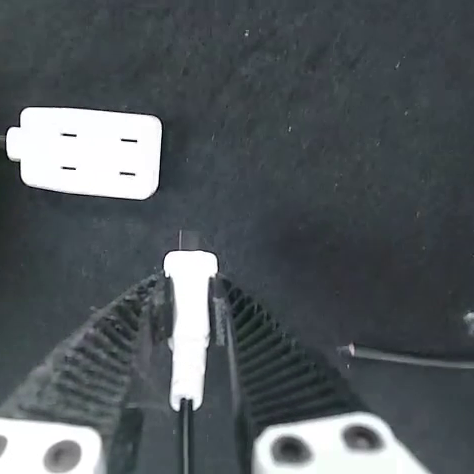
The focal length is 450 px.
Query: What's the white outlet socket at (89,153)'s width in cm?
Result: My estimate is 3.0cm.
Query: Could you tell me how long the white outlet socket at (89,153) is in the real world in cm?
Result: around 5.6cm
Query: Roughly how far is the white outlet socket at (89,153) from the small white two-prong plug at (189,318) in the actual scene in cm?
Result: Estimated: 7.2cm.
